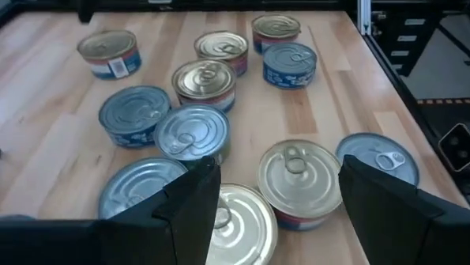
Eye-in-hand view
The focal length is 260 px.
Operator: Quick one: is the pale-lidded tin seen at (236,222) leftward of the tool tip?
Robot: Yep.
Operator: What's the remaining forward stroke to the pale-lidded tin seen at (236,222)? (in centimetres)
Robot: ~7.8cm.
Operator: wrist camera vertical offset from the gripper axis to the pale-lidded tin seen at (236,222)
(in centimetres)
Robot: 9.6cm down.
